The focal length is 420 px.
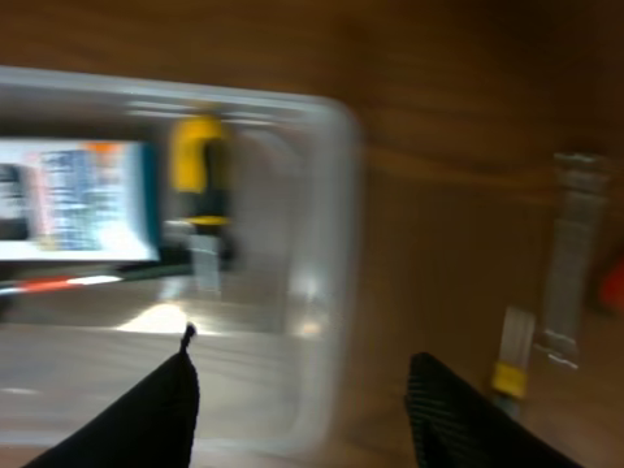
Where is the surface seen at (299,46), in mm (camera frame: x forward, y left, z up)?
(273, 8, 122)

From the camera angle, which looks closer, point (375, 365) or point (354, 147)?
point (354, 147)

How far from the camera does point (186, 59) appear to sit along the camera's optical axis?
268mm

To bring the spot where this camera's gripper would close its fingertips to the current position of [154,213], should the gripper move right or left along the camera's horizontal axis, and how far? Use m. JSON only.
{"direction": "left", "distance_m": 0.102}

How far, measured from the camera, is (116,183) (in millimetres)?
257

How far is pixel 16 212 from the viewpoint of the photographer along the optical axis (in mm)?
263

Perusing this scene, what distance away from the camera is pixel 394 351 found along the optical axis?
1.104 feet

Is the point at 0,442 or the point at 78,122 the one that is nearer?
the point at 78,122

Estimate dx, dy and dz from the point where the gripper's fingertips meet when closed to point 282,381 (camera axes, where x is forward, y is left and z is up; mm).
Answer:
(239, 20, -82)

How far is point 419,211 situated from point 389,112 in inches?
2.91

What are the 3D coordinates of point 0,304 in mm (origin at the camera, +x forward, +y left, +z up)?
(296, 225, -51)

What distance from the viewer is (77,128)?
27.2 centimetres

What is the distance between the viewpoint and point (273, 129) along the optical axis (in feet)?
0.932

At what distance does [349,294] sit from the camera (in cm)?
32.0

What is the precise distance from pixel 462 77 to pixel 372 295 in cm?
16.7

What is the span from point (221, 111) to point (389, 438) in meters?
0.294

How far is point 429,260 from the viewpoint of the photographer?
1.048 feet

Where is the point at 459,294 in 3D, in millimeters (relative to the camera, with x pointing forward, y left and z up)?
(329, -114, -47)

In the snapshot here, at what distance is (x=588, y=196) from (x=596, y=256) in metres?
0.049

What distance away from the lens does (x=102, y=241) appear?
0.269 m

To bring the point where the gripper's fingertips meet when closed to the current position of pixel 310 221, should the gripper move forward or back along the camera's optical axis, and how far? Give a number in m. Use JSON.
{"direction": "forward", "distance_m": 0.208}

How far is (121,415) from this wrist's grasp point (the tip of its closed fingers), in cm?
4.1

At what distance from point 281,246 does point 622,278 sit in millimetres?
271

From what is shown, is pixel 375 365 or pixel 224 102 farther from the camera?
pixel 375 365

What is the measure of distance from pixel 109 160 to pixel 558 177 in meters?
0.309
